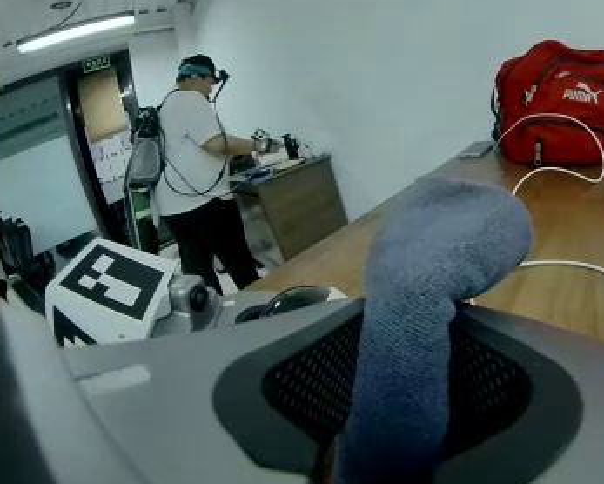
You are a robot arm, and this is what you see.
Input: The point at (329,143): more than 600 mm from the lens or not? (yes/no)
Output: yes
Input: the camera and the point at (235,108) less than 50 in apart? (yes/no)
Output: no
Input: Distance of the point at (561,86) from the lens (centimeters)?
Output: approximately 29.8 cm
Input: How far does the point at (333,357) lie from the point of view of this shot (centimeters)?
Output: approximately 9.0 cm
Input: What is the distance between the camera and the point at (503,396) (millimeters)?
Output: approximately 60 mm
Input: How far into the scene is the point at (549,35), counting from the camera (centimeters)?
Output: approximately 35.1 cm
